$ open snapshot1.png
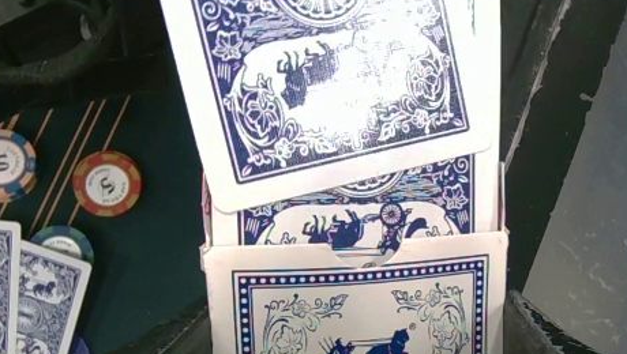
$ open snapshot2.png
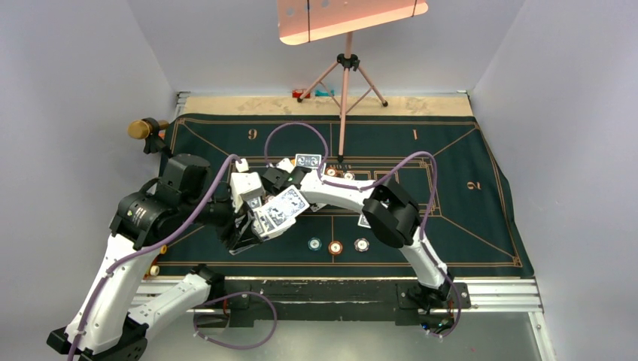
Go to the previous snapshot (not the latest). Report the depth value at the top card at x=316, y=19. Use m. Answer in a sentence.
The top card at x=316, y=19 sits about 0.122 m away.
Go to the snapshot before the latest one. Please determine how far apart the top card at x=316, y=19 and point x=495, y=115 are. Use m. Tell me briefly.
Estimated: 0.044 m.
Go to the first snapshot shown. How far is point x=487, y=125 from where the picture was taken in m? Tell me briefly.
Roughly 0.127 m from the viewpoint.
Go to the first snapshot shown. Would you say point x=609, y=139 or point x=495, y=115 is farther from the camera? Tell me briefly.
Point x=609, y=139, I'd say.
